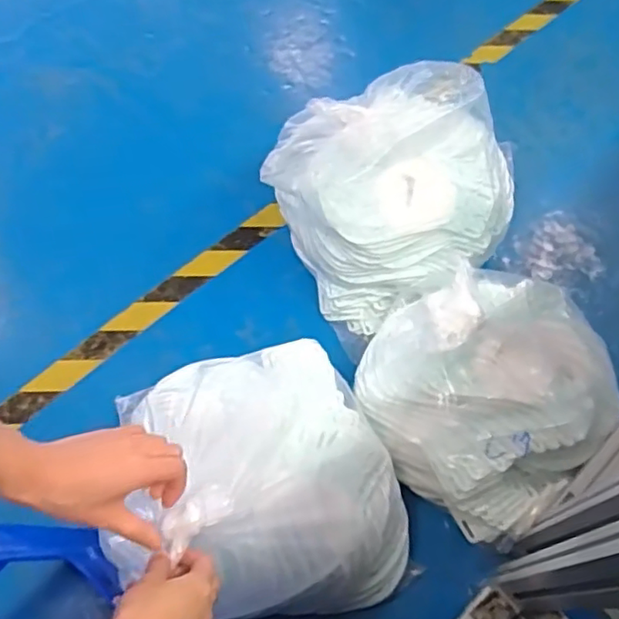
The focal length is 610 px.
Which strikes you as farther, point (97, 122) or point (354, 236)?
point (97, 122)

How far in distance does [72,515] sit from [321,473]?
32.4 centimetres

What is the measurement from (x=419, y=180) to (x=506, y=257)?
9.86 inches

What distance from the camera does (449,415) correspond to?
0.794 m

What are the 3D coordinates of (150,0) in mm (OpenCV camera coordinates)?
(-372, -730, 1464)

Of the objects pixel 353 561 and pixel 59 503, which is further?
pixel 353 561

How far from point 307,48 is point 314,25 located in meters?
0.073

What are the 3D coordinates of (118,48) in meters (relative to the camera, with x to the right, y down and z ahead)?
(-0.418, -0.575, 1.371)

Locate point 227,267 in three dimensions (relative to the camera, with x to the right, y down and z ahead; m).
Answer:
(-0.145, -0.076, 1.103)

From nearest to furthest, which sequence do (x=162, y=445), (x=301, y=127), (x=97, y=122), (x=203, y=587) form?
1. (x=203, y=587)
2. (x=162, y=445)
3. (x=301, y=127)
4. (x=97, y=122)

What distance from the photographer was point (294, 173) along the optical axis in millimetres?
875

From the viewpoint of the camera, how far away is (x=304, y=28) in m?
1.341

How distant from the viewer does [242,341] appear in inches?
41.49

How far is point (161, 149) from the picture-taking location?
4.132 feet

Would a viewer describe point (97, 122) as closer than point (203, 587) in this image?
No

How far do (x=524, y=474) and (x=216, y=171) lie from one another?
788 millimetres

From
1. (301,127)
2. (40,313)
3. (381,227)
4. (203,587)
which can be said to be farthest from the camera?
(40,313)

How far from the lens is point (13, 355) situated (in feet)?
3.511

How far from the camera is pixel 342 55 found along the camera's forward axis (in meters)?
1.308

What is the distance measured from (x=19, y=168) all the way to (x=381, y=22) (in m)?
0.824

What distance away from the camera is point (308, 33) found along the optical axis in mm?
1335

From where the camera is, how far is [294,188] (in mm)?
858

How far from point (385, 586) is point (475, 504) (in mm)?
159
